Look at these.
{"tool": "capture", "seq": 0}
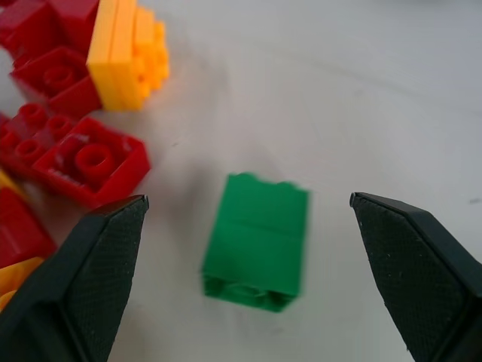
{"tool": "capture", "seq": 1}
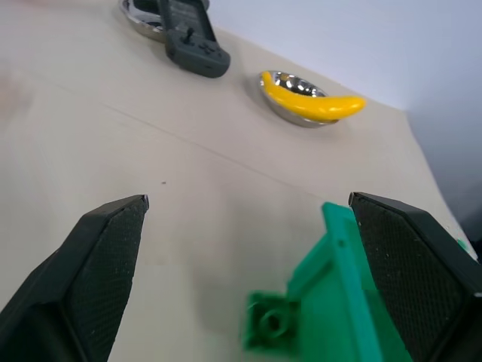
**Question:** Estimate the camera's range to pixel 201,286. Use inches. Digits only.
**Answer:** 8.8

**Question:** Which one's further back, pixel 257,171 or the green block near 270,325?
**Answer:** pixel 257,171

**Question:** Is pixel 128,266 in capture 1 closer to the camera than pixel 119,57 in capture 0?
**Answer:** yes

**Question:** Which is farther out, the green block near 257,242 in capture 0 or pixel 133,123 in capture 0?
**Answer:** pixel 133,123 in capture 0

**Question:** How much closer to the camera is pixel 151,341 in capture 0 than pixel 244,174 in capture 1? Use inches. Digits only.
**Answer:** 9.0

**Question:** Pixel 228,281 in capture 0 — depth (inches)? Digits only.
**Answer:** 4.1

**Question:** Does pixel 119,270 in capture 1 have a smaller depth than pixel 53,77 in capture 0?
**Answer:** yes

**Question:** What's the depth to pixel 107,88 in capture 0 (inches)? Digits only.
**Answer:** 6.2

